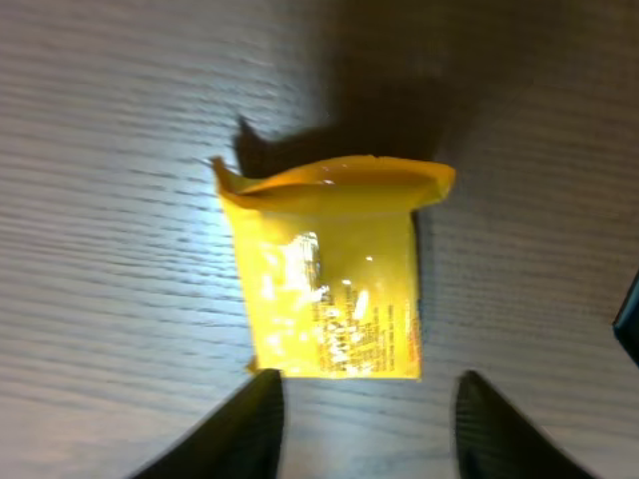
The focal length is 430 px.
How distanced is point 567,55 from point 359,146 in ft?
0.200

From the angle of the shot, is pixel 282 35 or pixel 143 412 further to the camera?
pixel 143 412

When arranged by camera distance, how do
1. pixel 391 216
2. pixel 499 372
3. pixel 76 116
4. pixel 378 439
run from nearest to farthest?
pixel 391 216 < pixel 76 116 < pixel 499 372 < pixel 378 439

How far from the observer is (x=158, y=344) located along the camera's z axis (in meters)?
0.163

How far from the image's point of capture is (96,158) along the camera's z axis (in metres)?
0.133

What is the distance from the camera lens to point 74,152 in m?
0.133

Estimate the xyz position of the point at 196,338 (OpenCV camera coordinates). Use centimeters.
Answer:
(-4.3, 3.5, 16.1)

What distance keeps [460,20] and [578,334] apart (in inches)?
4.51

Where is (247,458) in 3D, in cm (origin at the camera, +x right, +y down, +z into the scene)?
(-1.2, 3.6, 7.2)

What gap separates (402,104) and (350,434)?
5.21 inches

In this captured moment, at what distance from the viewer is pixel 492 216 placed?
130mm

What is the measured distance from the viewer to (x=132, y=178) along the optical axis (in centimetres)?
13.5

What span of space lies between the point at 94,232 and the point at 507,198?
13.0 centimetres

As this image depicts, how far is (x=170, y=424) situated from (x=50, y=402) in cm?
4.6

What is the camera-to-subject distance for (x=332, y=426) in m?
0.176

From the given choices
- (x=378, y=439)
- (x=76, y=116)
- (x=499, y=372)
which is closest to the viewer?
(x=76, y=116)

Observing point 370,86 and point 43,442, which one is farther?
point 43,442

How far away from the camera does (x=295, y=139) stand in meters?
0.125

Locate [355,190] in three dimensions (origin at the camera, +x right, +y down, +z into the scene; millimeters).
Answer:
(9, -12, 109)

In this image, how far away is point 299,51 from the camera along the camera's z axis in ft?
0.377

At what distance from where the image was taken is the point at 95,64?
0.398 feet

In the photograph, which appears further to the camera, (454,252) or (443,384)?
(443,384)

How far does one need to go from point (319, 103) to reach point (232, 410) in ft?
0.269
